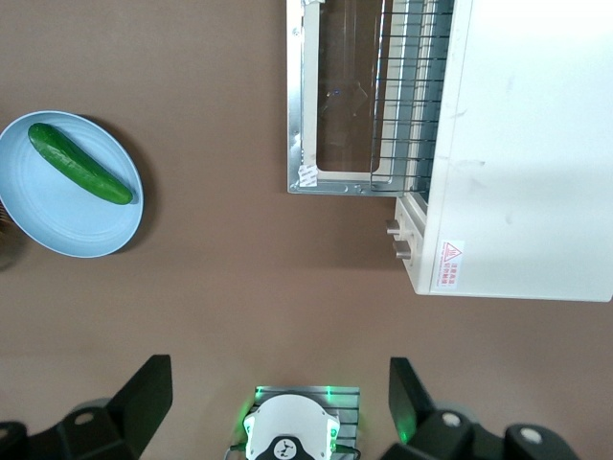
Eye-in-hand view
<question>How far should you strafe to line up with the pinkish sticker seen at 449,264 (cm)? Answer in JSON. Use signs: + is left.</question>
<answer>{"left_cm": -14.9}</answer>
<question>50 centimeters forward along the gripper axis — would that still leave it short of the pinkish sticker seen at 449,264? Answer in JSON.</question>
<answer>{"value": false}</answer>
